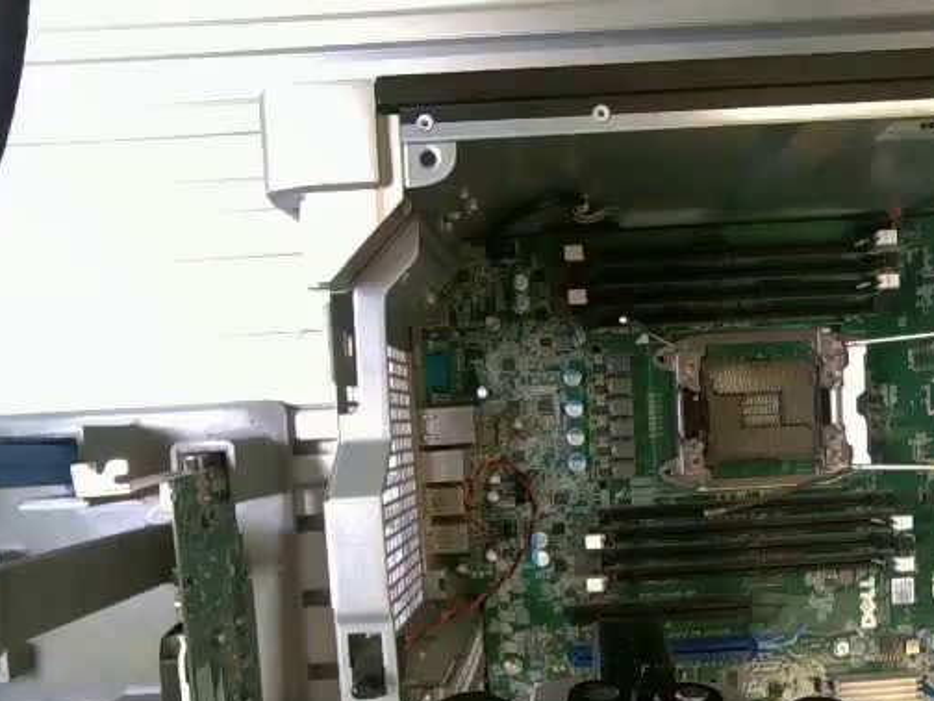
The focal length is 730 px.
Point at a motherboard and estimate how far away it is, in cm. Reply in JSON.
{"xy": [725, 434], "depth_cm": 35.6}
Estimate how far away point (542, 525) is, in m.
0.360
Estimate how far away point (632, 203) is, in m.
0.326
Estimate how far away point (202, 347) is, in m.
0.378
